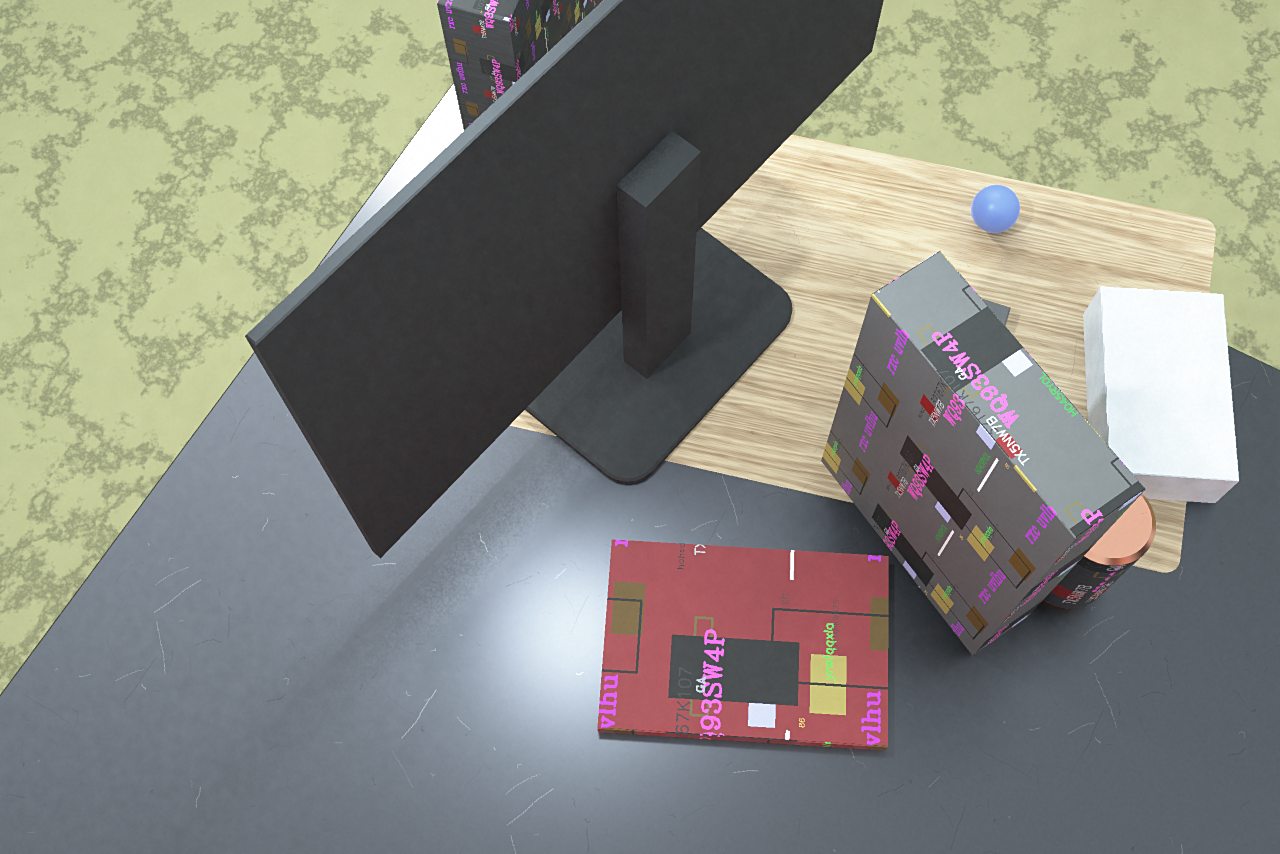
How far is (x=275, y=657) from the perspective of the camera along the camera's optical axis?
111.0 cm

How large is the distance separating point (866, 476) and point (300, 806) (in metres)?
0.483

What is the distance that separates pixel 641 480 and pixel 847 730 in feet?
0.823

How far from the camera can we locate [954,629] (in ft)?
3.638

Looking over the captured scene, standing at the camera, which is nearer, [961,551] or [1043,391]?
[1043,391]

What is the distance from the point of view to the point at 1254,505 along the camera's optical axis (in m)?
1.150

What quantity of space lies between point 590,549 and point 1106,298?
45.6 cm

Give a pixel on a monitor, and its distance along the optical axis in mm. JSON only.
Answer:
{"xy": [562, 257], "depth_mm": 949}

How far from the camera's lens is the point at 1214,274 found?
6.595 ft

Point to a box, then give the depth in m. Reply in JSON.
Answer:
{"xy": [1163, 389], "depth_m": 1.131}

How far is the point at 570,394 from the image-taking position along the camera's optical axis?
1179 millimetres

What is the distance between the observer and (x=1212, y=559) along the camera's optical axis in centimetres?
113.4

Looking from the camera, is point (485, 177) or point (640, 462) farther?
point (640, 462)

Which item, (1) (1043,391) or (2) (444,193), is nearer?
(2) (444,193)

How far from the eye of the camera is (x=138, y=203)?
6.775 ft

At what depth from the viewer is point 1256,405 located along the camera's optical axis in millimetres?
1183

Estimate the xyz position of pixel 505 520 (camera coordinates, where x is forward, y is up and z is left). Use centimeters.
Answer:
(115.0, -7.4, 10.6)

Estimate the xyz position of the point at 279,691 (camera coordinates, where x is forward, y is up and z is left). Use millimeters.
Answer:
(1100, -199, 272)

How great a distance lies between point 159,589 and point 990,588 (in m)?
0.626
